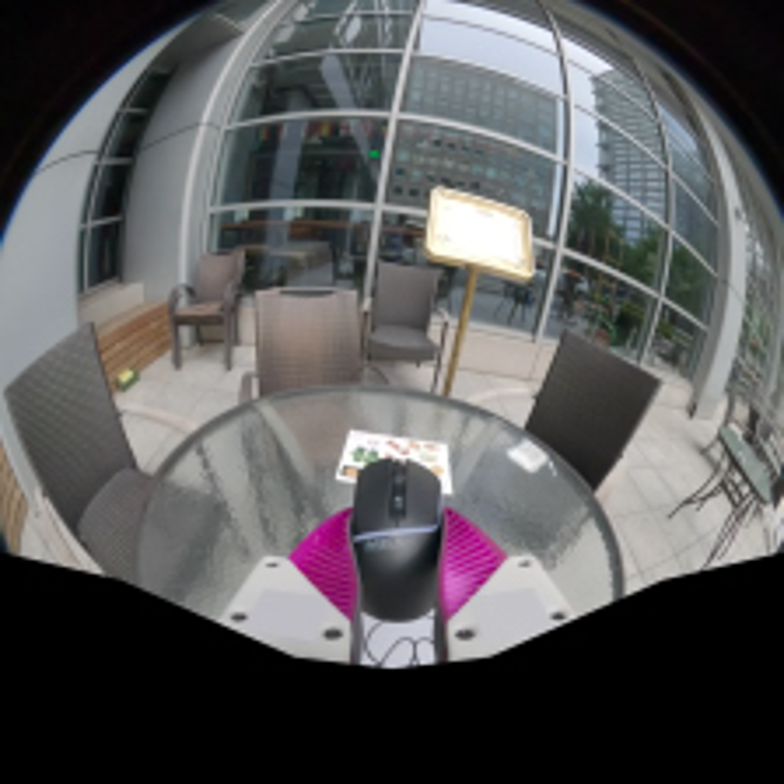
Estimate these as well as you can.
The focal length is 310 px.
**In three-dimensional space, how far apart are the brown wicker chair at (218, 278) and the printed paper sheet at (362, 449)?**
2.709 m

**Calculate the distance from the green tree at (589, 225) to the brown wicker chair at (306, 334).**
2.976 m

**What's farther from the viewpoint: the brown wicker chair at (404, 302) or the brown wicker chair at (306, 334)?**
the brown wicker chair at (404, 302)

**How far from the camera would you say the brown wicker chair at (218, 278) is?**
2.435 m

